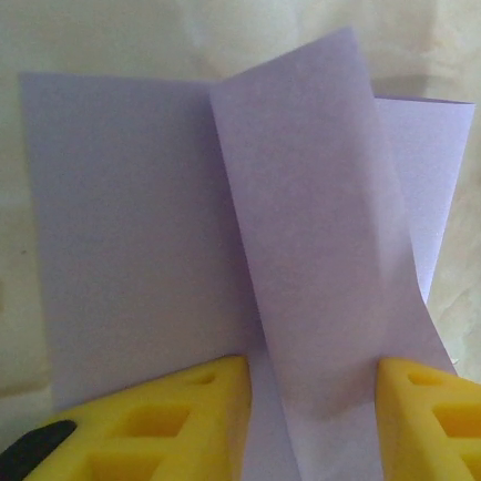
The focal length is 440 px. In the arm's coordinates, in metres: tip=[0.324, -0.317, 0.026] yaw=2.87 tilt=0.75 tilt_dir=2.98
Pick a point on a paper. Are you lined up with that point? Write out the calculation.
Paper: pixel (149, 293)
Spot straight below the gripper: (311, 377)
Error right in the picture ~ -0.027 m
Error up in the picture ~ 0.028 m
Picture right, in the arm's axes = (cos(yaw), sin(yaw)) = (cos(2.87), sin(2.87)) = (-0.963, 0.268)
Picture up, in the arm's axes = (-sin(yaw), cos(yaw)) = (-0.268, -0.963)
Move = error right * picture right + error up * picture up = -0.027 * (-0.963, 0.268) + 0.028 * (-0.268, -0.963) = (0.018, -0.034) m
New position = tip + move = (0.324, -0.317) + (0.018, -0.034) = (0.342, -0.351) m
Distance to move = sqrt(0.018**2 + (-0.034)**2) = 0.038 m
Lined up (within 0.02 m)? 0.038 >= 0.02, so no
